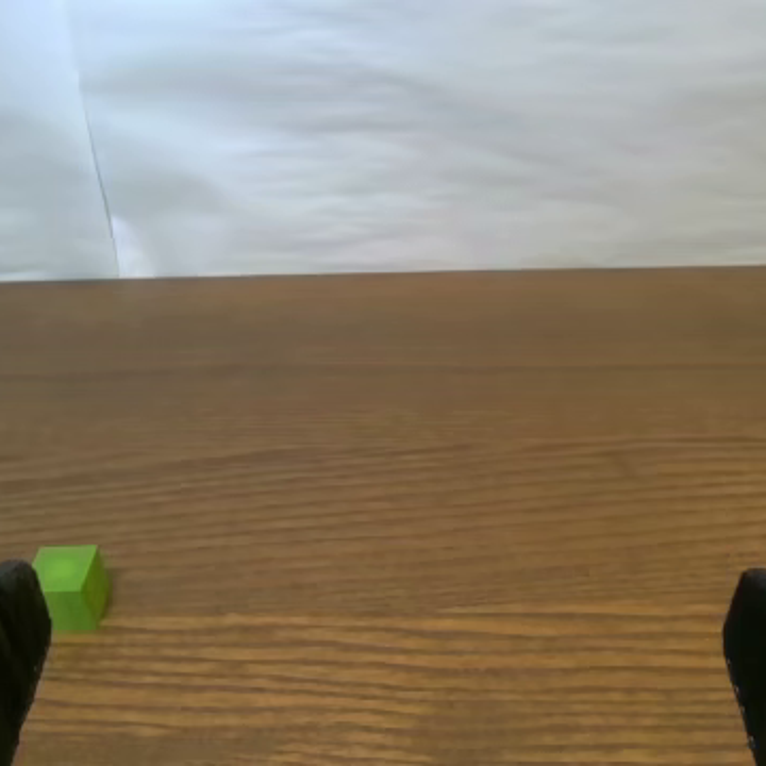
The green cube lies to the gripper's left.
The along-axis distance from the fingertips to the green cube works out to 0.145 meters.
